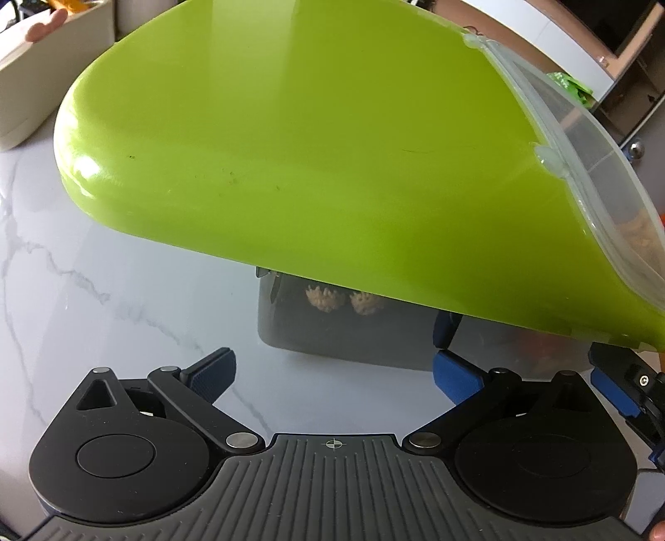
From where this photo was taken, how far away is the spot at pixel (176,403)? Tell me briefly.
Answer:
The camera sees the spot at pixel (176,403) at a depth of 7.2 cm.
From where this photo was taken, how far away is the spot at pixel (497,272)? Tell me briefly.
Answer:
The camera sees the spot at pixel (497,272) at a depth of 8.1 cm.
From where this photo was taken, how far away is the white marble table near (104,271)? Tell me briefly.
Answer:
The camera sees the white marble table near (104,271) at a depth of 16.7 cm.
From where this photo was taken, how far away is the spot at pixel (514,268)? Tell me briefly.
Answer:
The camera sees the spot at pixel (514,268) at a depth of 8.1 cm.
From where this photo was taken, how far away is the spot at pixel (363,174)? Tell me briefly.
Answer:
The camera sees the spot at pixel (363,174) at a depth of 7.7 cm.
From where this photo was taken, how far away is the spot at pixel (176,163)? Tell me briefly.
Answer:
The camera sees the spot at pixel (176,163) at a depth of 6.8 cm.
